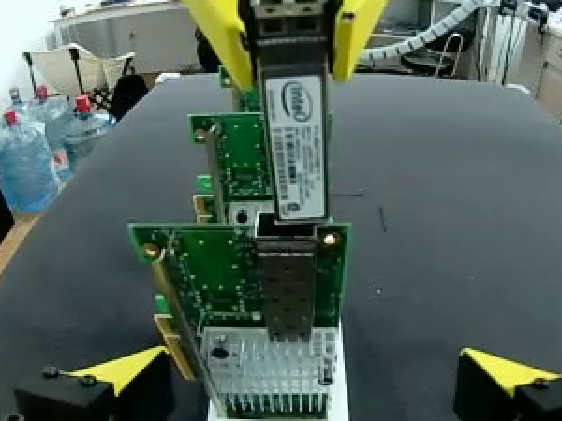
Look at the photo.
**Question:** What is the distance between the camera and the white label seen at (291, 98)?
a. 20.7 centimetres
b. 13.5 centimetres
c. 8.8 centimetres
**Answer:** c

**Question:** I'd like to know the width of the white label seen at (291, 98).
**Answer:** 1.3 centimetres

